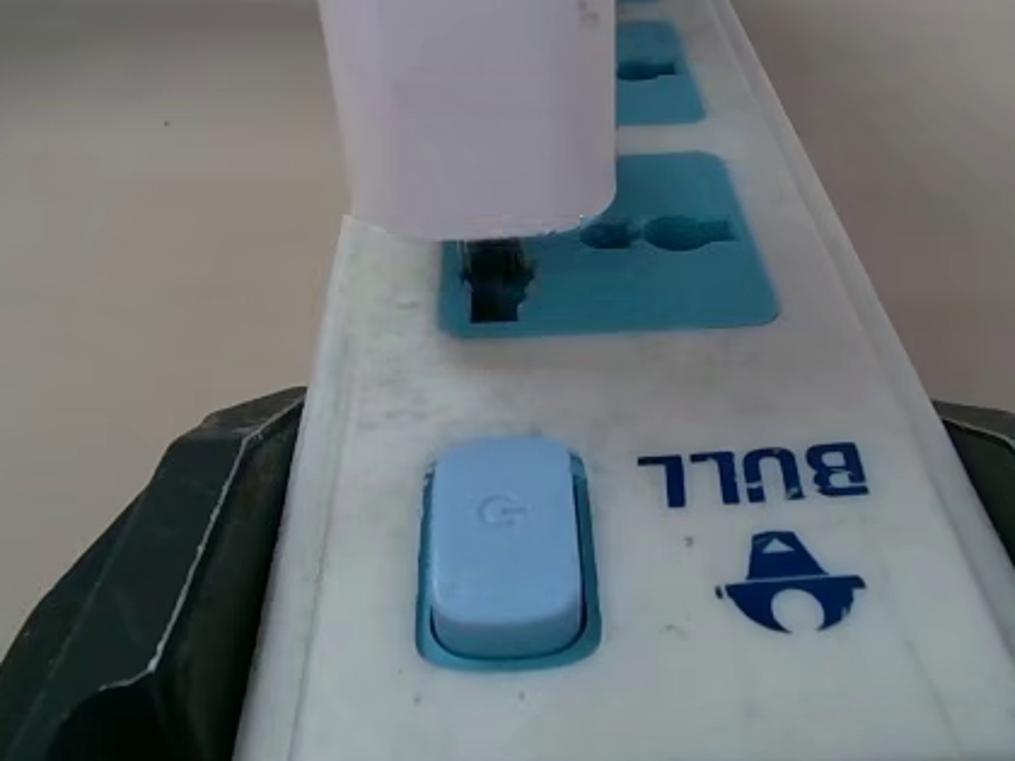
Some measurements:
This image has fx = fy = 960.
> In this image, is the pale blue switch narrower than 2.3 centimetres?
yes
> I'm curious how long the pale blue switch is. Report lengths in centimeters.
1.7
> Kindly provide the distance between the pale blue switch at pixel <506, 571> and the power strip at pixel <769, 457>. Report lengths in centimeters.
2.3
